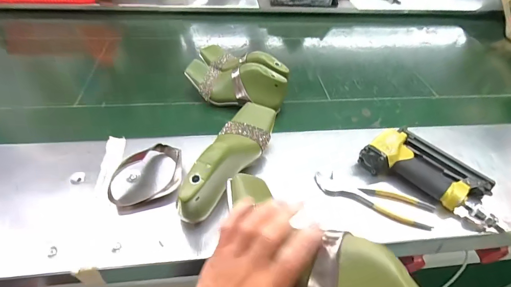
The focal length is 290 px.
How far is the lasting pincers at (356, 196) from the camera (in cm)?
49.3
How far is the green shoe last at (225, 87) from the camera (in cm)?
67.9
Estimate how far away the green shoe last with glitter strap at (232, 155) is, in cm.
47.0
